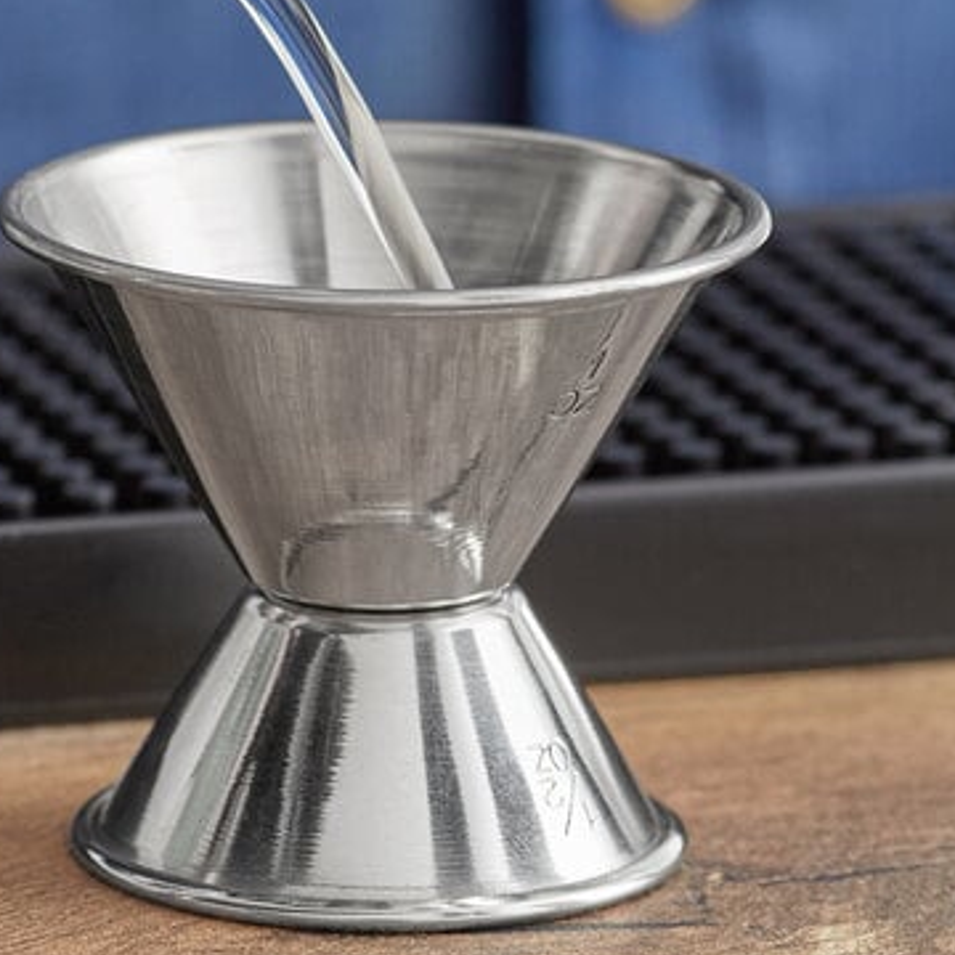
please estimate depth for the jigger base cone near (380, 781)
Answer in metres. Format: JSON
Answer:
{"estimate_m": 0.286}
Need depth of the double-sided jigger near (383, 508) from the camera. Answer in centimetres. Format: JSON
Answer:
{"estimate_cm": 28.4}
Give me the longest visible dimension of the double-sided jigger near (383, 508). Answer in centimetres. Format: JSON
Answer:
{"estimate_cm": 5.2}
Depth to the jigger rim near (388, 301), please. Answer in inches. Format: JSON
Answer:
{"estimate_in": 10.7}
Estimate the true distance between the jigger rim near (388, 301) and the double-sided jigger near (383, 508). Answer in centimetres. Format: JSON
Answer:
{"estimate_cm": 1.9}
